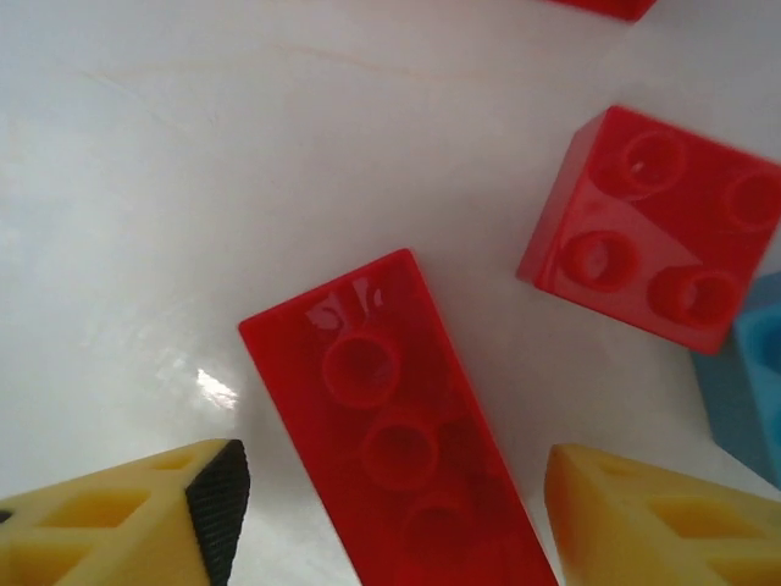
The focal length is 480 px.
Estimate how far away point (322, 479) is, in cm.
8.3
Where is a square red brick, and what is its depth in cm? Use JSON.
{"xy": [652, 232], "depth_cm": 7.5}
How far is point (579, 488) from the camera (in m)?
0.079
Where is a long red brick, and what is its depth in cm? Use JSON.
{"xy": [391, 415], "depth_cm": 8.1}
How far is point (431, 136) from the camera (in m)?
0.097
